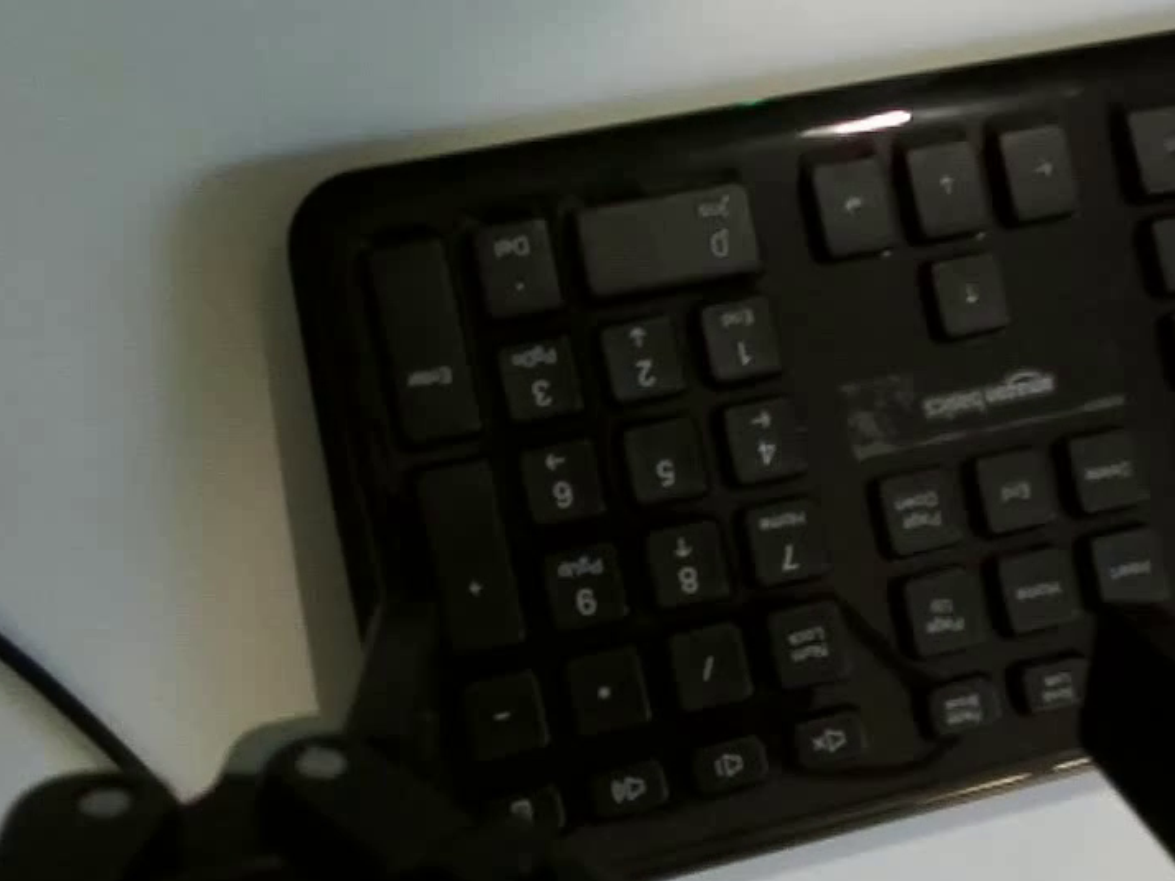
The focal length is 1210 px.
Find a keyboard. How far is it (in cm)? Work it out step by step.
Position in the image: (828, 381)
Opposite edges: (915, 78), (1036, 777)
Apparent span = sqrt((1036 - 915)^2 + (777 - 78)^2) = 709 px
Real span: about 13.6 cm
Depth = focal length * real span / apparent span = 1210 * 13.6 / 709 = 23.2 cm
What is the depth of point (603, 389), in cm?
21.9
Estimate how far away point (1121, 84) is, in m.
0.237
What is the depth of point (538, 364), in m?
0.217
